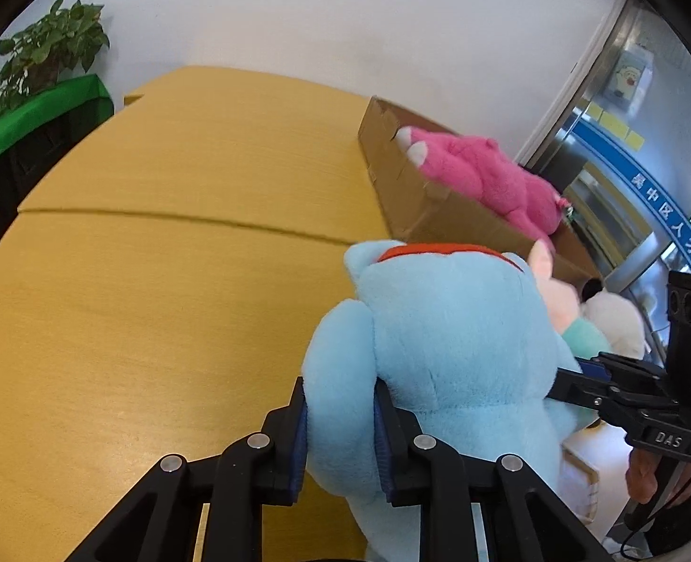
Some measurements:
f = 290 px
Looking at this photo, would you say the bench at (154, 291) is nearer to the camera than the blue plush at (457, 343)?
No
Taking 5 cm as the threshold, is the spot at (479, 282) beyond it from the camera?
Yes
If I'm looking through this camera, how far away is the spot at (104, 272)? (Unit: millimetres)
163 mm
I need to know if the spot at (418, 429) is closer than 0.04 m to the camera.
No
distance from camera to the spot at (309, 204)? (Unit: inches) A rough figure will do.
12 in
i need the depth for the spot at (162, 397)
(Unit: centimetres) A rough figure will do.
13 cm
